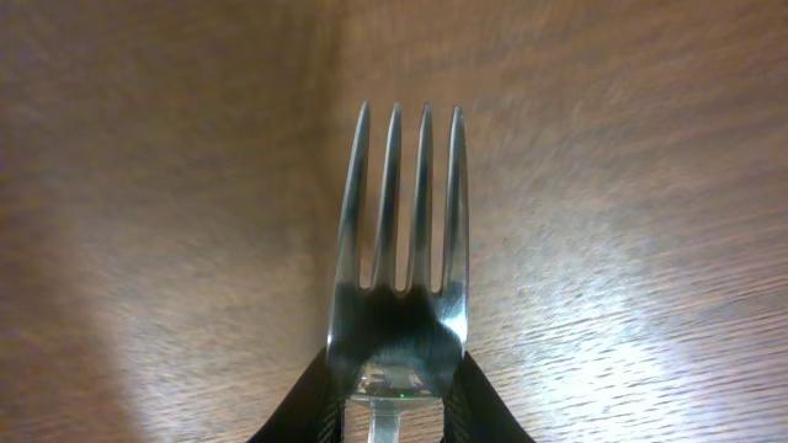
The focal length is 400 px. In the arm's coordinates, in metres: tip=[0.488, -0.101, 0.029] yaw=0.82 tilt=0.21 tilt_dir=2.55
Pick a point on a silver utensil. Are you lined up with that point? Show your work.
Silver utensil: at (398, 330)
Going straight down, the gripper lands at: (389, 366)
Error right in the image ≈ 0.002 m
Error up in the image ≈ 0.015 m
Image right, in the arm's axes = (cos(yaw), sin(yaw)) = (cos(0.82), sin(0.82)) = (0.682, 0.731)
Image up, in the arm's axes = (-sin(yaw), cos(yaw)) = (-0.731, 0.682)
Move = error right × image right + error up × image up = 0.002 × (0.682, 0.731) + 0.015 × (-0.731, 0.682) = (-0.010, 0.012) m
Target = tip + move = (0.488, -0.101) + (-0.010, 0.012) = (0.478, -0.089) m
Length of the move = √((-0.010)² + 0.012²) = 0.016 m
Lined up (within 0.02 m)? 0.016 < 0.02, so yes
